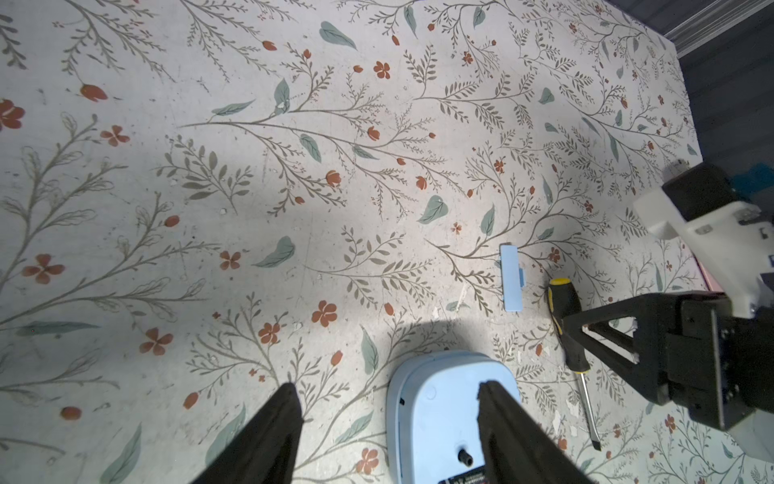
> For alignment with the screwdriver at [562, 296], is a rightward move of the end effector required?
yes
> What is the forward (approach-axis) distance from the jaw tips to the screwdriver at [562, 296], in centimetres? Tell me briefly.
About 14.1 centimeters.
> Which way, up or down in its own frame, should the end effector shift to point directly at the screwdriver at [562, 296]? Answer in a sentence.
The gripper should go down.
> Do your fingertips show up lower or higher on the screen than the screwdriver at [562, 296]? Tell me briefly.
The fingertips are lower in the image.
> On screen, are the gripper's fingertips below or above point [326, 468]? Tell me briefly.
In the photo, the gripper's fingertips are above point [326, 468].
